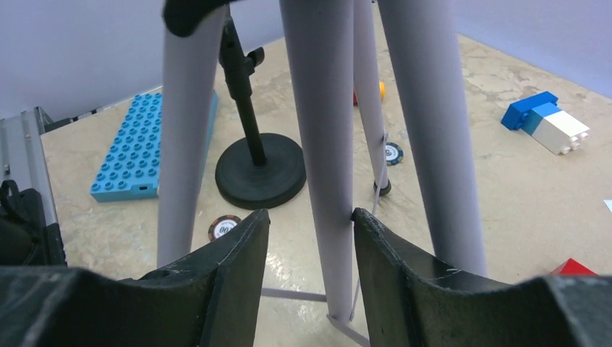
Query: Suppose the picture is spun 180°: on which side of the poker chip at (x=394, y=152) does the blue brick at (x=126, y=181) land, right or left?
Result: right
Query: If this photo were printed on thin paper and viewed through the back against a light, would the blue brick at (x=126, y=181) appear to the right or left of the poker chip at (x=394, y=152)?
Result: right
